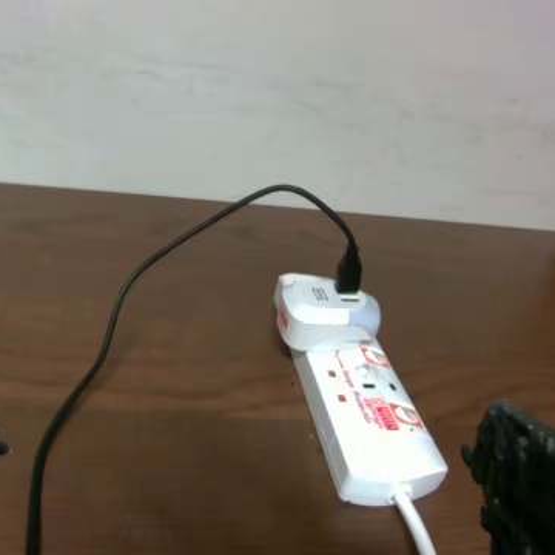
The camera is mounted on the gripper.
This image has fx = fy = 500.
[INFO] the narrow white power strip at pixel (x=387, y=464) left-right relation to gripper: right
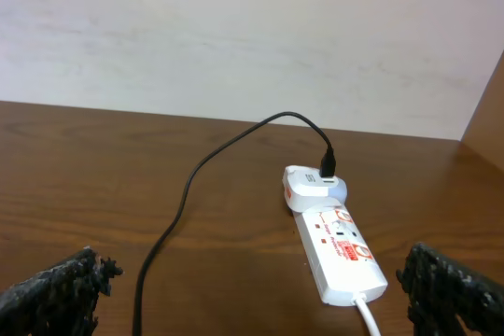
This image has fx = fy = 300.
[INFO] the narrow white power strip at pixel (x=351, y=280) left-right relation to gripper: right
